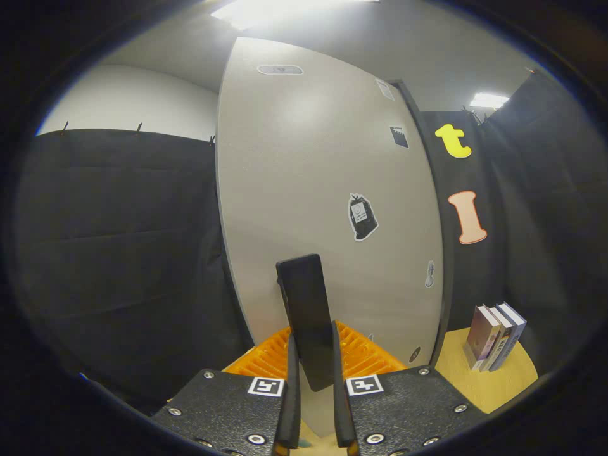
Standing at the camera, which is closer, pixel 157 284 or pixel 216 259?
pixel 157 284

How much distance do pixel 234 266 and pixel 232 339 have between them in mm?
1181

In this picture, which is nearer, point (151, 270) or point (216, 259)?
point (151, 270)

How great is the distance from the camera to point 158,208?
89.2 cm

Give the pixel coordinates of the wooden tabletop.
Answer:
(497, 387)

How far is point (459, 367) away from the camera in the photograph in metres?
0.36

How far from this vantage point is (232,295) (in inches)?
43.33

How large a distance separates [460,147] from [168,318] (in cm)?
192.5

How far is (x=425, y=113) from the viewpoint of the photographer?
3.178 ft

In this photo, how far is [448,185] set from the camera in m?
0.92

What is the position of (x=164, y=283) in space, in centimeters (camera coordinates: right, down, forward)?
(-70.7, 30.5, 83.5)

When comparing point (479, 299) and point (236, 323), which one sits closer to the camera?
point (479, 299)

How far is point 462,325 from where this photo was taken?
30.96 inches

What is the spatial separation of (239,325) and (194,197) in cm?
89.7

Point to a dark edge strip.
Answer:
(448, 253)

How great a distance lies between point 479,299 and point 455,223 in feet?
1.68

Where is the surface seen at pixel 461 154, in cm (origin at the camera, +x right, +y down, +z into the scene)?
(89.5, -50.9, 87.2)

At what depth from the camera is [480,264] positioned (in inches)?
30.95

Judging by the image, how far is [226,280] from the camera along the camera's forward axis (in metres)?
1.11

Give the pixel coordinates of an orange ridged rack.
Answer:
[361, 354]
